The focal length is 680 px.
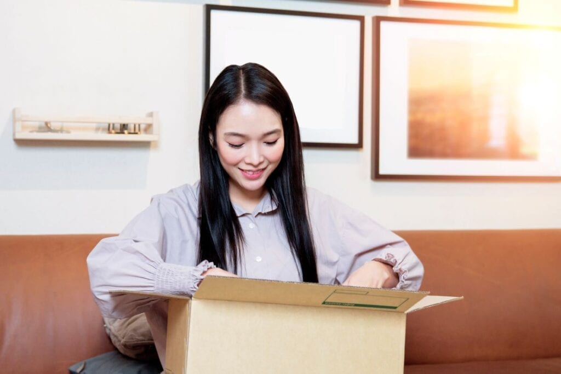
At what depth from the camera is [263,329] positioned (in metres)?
1.07

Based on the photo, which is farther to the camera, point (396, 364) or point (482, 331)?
point (482, 331)

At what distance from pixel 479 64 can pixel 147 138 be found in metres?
1.25

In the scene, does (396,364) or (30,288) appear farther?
(30,288)

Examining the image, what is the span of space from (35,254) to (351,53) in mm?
1228

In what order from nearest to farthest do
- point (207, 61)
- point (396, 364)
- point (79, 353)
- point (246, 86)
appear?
point (396, 364)
point (246, 86)
point (79, 353)
point (207, 61)

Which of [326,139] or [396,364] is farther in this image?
[326,139]

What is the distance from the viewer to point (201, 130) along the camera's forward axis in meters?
1.62

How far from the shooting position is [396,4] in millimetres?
2424

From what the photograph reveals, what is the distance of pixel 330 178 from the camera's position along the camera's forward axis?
2369 mm

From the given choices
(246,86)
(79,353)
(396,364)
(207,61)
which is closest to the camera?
(396,364)

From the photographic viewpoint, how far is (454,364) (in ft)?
6.79

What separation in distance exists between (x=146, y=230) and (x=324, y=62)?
43.1 inches

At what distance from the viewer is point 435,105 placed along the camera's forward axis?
2.46 meters

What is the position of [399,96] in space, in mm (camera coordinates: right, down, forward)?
(422, -322, 2422)

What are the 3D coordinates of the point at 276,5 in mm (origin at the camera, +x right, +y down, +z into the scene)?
(-12, -620, 2322)

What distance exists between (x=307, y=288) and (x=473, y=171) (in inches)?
63.7

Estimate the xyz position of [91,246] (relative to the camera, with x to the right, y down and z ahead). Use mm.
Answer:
(-559, 176, 2010)

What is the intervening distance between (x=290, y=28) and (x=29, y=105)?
2.90 feet

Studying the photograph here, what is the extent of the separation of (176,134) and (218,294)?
1265 millimetres

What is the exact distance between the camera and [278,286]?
102 cm

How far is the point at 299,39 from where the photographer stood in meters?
2.32

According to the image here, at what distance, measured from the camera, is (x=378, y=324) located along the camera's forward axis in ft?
3.73
